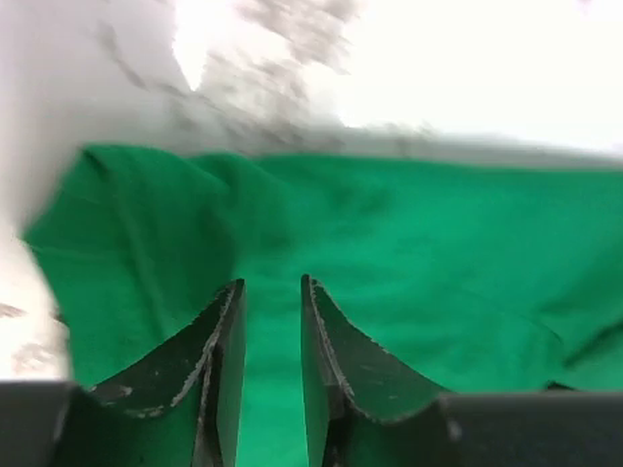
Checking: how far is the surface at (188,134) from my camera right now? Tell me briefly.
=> 137mm from the camera.
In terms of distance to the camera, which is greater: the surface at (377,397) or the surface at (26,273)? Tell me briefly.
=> Probably the surface at (26,273).
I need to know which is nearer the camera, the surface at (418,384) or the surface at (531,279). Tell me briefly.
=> Going with the surface at (418,384).
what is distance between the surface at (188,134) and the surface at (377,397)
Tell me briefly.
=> It's about 91mm.
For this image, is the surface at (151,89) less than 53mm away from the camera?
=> no
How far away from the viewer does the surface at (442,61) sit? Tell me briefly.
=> I'd estimate 160mm.
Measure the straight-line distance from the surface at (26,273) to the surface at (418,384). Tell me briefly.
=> roughly 112mm
